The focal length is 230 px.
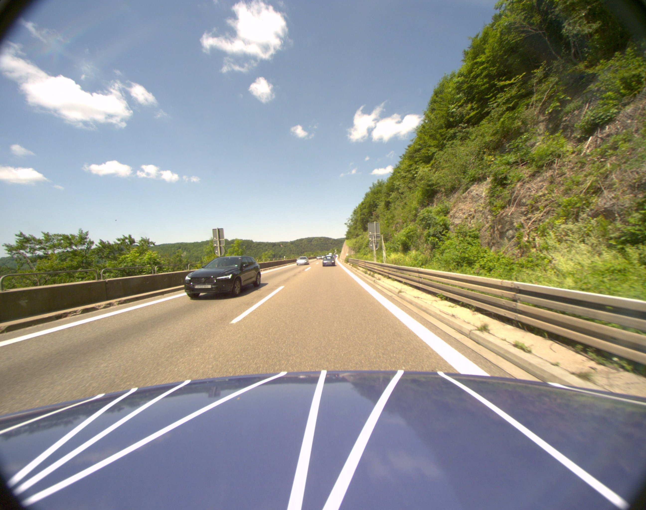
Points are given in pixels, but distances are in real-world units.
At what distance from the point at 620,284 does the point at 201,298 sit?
12.1 meters

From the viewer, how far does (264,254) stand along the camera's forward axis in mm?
47246

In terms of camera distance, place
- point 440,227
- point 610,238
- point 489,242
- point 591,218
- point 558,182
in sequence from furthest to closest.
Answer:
point 440,227, point 489,242, point 558,182, point 591,218, point 610,238

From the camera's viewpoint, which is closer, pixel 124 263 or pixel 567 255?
pixel 567 255

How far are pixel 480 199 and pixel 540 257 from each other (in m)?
5.50

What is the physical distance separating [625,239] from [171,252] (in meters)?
24.3

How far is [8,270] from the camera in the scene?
39.2 ft

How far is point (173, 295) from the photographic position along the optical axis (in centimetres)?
1025

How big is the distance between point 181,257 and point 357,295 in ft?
75.8

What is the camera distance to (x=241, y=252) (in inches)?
1370

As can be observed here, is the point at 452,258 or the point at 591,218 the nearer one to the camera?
the point at 591,218

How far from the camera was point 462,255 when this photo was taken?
378 inches

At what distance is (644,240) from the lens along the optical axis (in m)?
4.56

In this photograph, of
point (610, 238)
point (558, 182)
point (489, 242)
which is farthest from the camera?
point (489, 242)

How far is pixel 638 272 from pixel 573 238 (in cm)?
292

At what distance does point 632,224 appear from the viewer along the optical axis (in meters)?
4.45

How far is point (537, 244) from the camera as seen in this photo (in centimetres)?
738

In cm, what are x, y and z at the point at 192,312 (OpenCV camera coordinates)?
(-409, 170, 702)

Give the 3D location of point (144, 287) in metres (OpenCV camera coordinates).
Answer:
(-7.62, 1.28, 9.62)

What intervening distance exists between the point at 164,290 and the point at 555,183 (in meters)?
16.4

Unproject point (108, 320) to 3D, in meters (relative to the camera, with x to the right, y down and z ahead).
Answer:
(-6.09, 1.77, 6.40)

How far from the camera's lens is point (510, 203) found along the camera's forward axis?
979 centimetres
